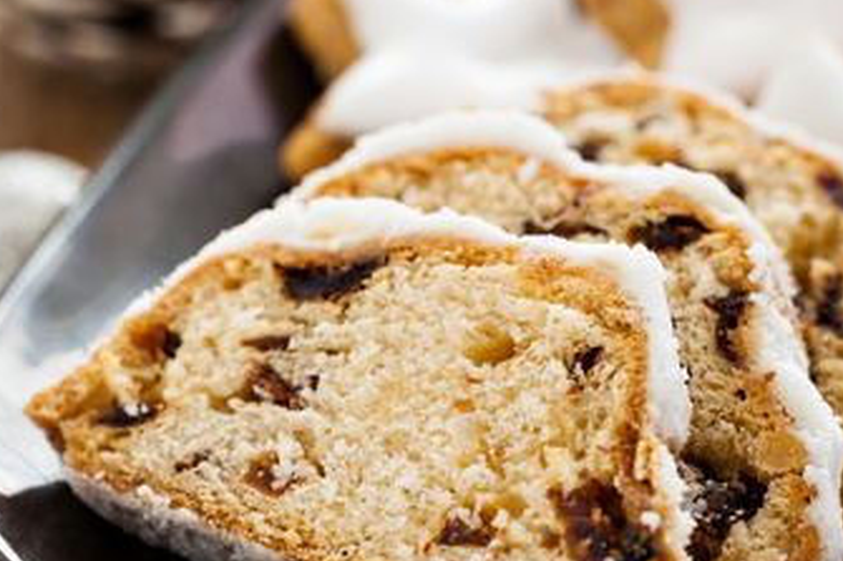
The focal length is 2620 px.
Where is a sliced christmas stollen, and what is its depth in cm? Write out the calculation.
Location: (411, 441)
Endpoints: (109, 340), (688, 532)
Span in pixels = √((688 - 109)² + (532 - 340)²) = 610 px
True span ≈ 7.8 cm
Depth = focal length × true span / span in pixels = 2620 × 7.8 / 610 = 33.5 cm
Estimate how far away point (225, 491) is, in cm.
33.9
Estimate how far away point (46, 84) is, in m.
0.485
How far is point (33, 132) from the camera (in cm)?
47.6
